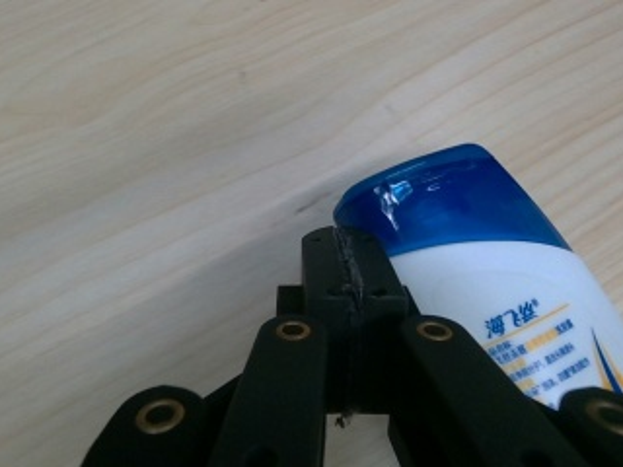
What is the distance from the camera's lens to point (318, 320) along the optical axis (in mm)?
78

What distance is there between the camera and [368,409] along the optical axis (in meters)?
0.08

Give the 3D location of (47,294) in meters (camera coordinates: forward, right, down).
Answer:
(0.116, -0.075, 0.017)

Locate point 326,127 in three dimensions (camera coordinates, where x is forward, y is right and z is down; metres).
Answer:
(0.142, 0.005, -0.036)

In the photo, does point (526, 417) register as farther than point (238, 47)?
No

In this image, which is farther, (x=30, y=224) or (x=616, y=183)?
(x=616, y=183)

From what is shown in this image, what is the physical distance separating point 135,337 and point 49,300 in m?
0.03

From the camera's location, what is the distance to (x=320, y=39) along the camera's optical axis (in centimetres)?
15.3

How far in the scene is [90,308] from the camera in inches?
4.59

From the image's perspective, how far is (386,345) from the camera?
7.8cm

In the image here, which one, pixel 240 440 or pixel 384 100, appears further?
pixel 384 100

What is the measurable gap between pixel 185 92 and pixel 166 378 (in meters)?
0.09

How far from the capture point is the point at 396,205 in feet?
0.32

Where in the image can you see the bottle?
(509, 292)

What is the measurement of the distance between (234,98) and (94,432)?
10.8 cm

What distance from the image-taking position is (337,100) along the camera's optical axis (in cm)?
14.6

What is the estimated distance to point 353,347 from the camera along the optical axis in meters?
0.08

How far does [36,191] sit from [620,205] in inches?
7.45
